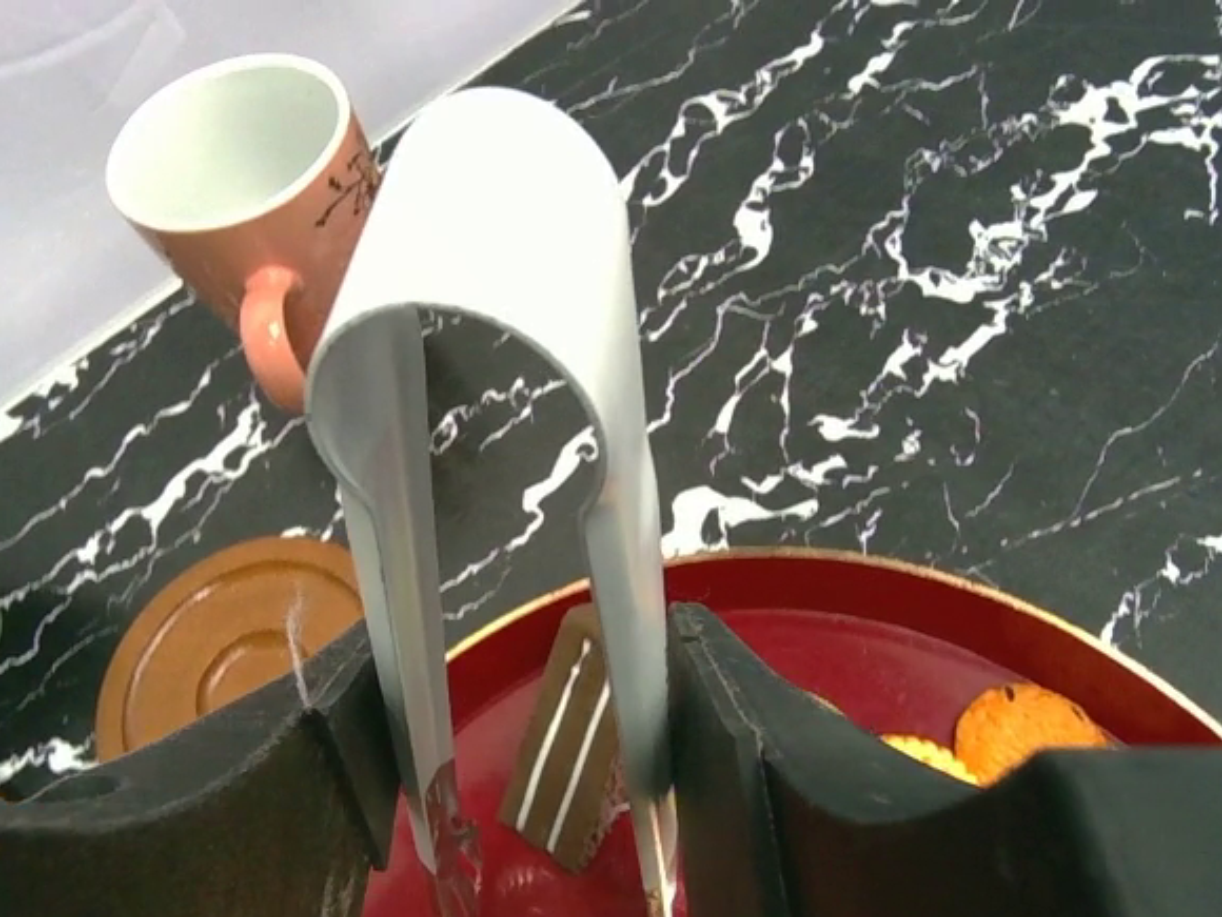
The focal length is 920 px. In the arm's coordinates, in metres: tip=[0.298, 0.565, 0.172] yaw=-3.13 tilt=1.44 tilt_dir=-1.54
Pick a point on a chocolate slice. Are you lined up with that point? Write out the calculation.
Chocolate slice: pixel (565, 745)
Where the gripper would land if lowered straight down: (642, 827)
Offset right in the image ≈ -0.018 m
Offset up in the image ≈ 0.018 m
Image right, in the arm's axes = (cos(yaw), sin(yaw)) = (cos(-3.13), sin(-3.13)) = (-1.000, -0.012)
Image up, in the arm's axes = (-sin(yaw), cos(yaw)) = (0.012, -1.000)
Move = offset right · image right + offset up · image up = -0.018 · (-1.000, -0.012) + 0.018 · (0.012, -1.000) = (0.018, -0.018) m
Target = tip + move = (0.298, 0.565) + (0.018, -0.018) = (0.316, 0.547) m
Distance to move = √(0.018² + (-0.018)²) = 0.025 m
Lined up (within 0.02 m)? 0.025 ≥ 0.02, so no
